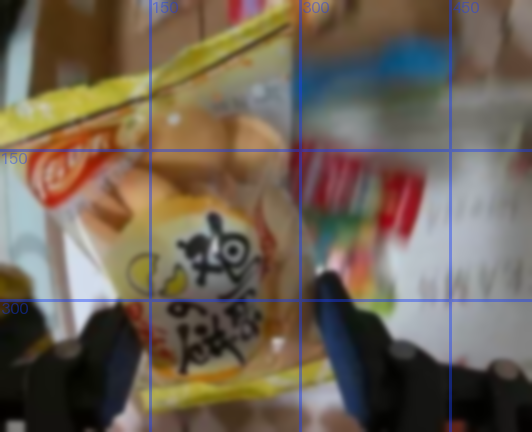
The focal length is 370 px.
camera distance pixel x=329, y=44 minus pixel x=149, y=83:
243 mm
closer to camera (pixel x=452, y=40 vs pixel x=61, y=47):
pixel x=452, y=40
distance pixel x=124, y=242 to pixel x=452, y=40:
348 mm
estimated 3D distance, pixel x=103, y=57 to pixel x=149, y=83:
399 mm
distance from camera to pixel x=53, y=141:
84 mm
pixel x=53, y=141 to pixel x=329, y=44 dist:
316 mm
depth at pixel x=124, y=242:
89 mm
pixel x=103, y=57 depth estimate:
407 mm
